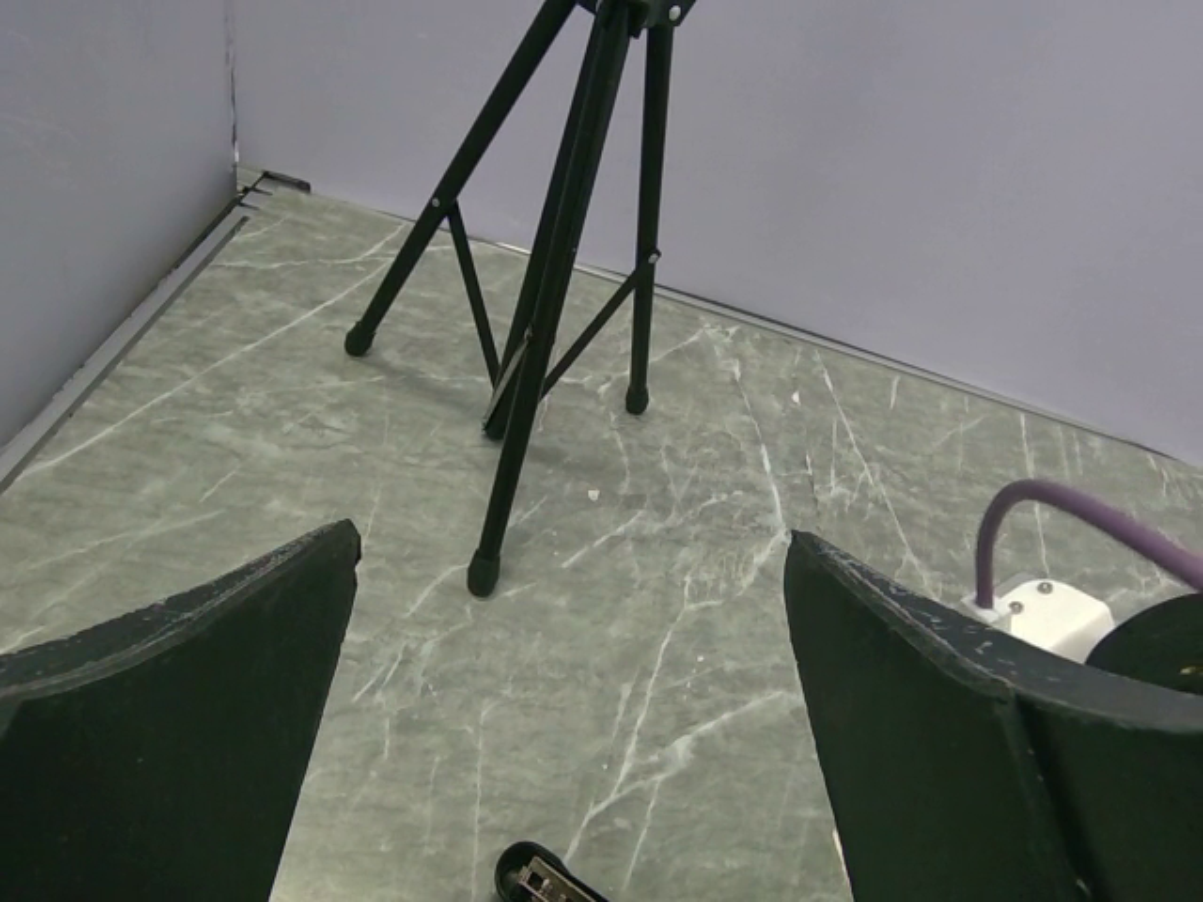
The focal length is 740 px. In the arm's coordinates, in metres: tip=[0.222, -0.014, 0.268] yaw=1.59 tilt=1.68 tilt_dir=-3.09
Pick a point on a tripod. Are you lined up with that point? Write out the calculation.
Tripod: pixel (529, 367)
Where the gripper would land if lowered straight down: (406, 895)
Error right in the image ≈ 0.004 m
Error up in the image ≈ 0.206 m
Image right, in the arm's axes = (cos(yaw), sin(yaw)) = (cos(1.59), sin(1.59)) = (-0.019, 1.000)
Image up, in the arm's axes = (-sin(yaw), cos(yaw)) = (-1.000, -0.019)
Move = error right * image right + error up * image up = 0.004 * (-0.019, 1.000) + 0.206 * (-1.000, -0.019) = (-0.206, 0.000) m
Target = tip + move = (0.222, -0.014) + (-0.206, 0.000) = (0.016, -0.014) m
Length of the move = sqrt((-0.206)^2 + 0.000^2) = 0.206 m
Lined up (within 0.02 m)? 0.206 >= 0.02, so no
